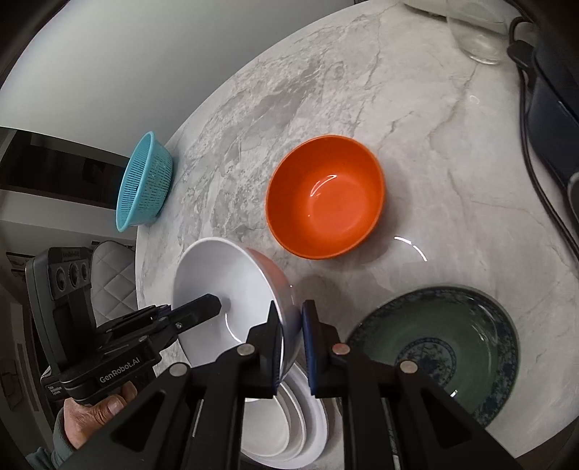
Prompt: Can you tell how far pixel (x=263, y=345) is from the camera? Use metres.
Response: Roughly 0.083 metres.

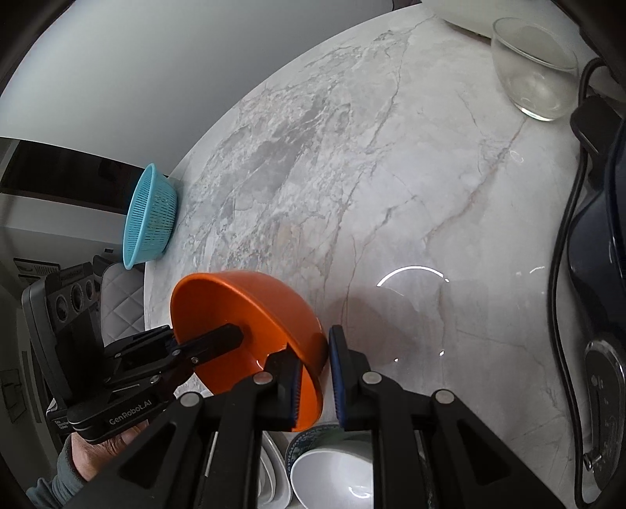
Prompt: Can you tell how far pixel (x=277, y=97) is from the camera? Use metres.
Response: Roughly 0.312 metres.

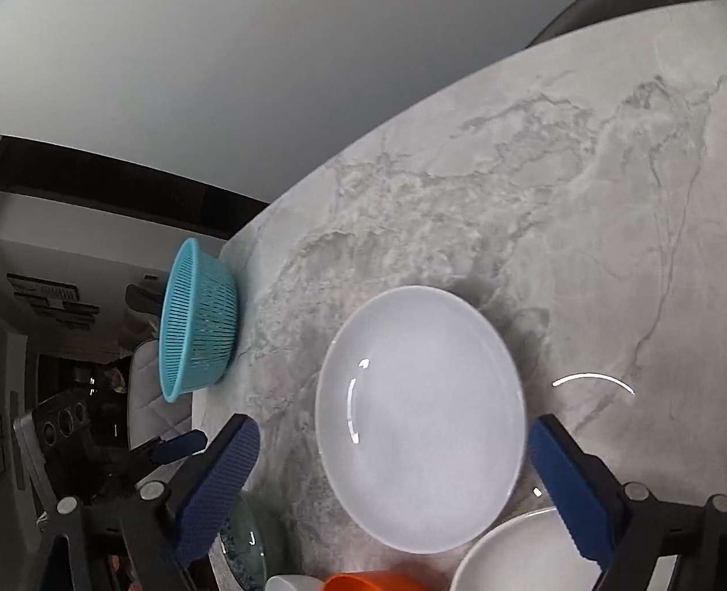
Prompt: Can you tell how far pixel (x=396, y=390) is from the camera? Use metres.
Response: Roughly 0.240 metres.

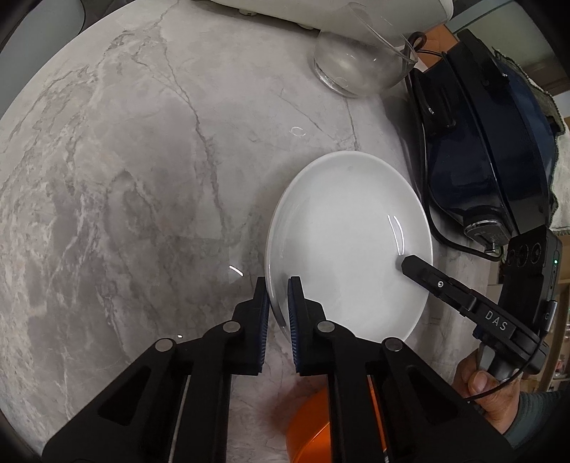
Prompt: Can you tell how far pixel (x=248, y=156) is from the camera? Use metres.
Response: Roughly 0.138 metres.

